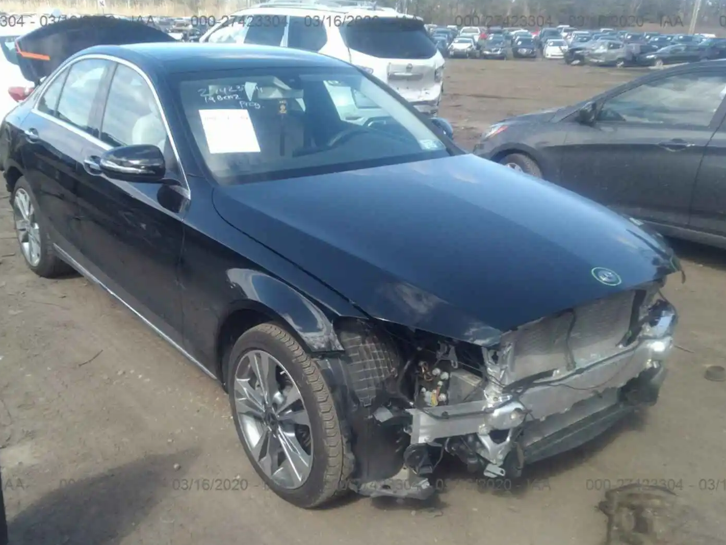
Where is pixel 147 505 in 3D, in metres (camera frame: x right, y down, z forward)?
(-0.94, 1.01, 3.21)

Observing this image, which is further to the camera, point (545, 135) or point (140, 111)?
point (545, 135)

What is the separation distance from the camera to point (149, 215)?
373cm

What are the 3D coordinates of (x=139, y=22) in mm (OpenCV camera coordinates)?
(-3086, -3452, 10359)

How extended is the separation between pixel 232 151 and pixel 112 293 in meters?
1.32

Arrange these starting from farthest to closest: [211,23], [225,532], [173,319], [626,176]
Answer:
[211,23] → [626,176] → [173,319] → [225,532]

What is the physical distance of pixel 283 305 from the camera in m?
2.97

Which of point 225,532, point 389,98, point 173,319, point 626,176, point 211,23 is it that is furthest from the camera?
point 211,23

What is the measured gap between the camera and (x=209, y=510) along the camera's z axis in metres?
3.19

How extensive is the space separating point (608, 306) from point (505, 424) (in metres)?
0.77

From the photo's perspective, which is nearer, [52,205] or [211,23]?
[52,205]

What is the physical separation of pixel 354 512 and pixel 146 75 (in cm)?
247

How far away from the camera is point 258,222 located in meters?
3.24

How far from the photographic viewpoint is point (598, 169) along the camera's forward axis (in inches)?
263

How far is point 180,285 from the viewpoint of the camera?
142 inches

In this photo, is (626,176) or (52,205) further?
(626,176)

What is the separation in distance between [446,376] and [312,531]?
0.88m

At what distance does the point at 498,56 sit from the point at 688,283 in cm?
3480

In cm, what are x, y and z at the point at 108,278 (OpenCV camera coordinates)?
(-150, 4, 438)

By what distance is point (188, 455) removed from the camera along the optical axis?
3.56 metres

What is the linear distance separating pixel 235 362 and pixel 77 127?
7.05ft

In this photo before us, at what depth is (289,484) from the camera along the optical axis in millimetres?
3170

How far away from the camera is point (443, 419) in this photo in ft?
9.23
